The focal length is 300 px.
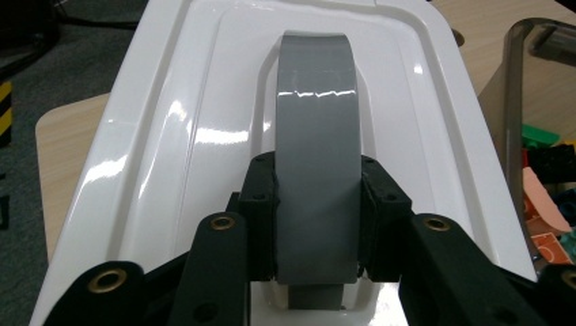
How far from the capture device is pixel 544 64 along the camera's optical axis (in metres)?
0.266

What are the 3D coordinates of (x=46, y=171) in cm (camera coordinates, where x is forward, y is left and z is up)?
(29.5, 24.4, -0.9)

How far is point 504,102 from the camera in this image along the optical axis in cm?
20.0

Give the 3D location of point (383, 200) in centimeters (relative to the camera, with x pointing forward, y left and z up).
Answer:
(7.2, -2.3, -0.9)

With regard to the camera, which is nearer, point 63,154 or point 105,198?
point 105,198

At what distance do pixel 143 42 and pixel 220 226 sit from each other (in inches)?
4.07

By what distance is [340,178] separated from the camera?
0.271ft

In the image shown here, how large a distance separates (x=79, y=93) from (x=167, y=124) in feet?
4.369

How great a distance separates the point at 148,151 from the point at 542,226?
318 mm

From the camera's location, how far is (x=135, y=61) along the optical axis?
12.1cm

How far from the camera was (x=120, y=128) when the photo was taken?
102 mm

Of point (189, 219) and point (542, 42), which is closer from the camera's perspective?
point (189, 219)

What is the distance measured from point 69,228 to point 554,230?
340 mm

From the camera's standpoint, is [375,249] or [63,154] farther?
[63,154]

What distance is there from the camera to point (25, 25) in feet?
4.119

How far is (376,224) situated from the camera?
0.073 meters

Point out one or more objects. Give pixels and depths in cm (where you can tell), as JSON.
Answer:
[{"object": "bin wall", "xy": [514, 87], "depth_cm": 20.5}, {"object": "lid", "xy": [169, 156], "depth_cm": 11.1}, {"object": "handle", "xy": [315, 169]}]

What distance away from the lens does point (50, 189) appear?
0.286m
